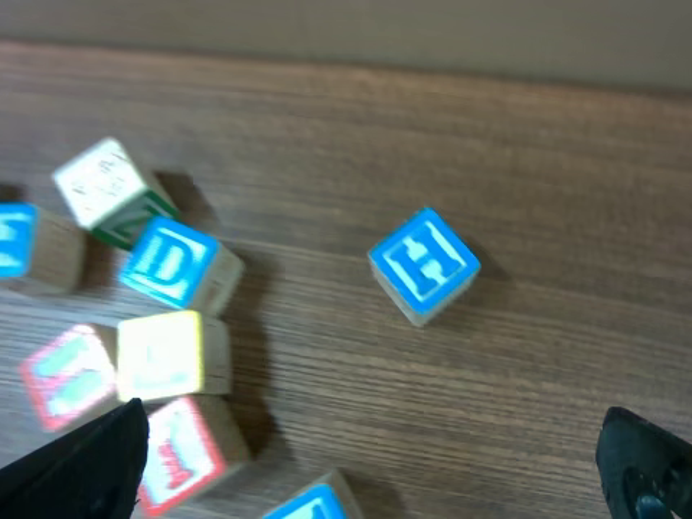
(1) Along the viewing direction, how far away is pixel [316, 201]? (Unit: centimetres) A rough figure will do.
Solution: Roughly 21 centimetres
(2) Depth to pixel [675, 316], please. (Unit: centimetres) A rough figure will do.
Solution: Roughly 18 centimetres
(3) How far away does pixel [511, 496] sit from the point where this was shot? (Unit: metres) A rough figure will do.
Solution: Roughly 0.17 metres
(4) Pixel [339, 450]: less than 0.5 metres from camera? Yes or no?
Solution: Yes
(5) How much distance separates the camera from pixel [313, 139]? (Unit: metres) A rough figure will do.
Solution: Roughly 0.22 metres
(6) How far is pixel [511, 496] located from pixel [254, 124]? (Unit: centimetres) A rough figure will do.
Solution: Roughly 20 centimetres
